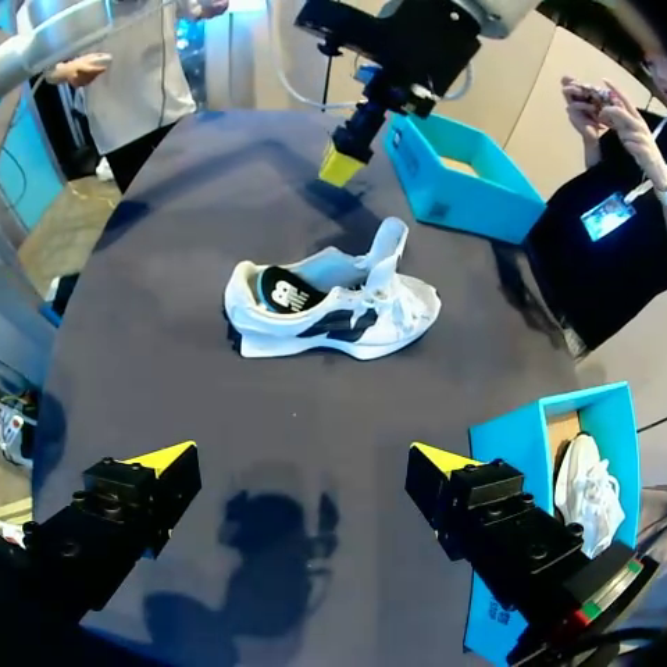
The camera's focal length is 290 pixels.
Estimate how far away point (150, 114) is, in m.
0.643
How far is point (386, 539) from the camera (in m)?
0.286
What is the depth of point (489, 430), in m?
0.306
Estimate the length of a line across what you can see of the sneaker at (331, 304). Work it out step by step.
Actual size ≈ 13.6 cm
Endpoints: (316, 253), (346, 355)
Size in pixels = sqrt((346 - 316)^2 + (355 - 253)^2) = 106 px
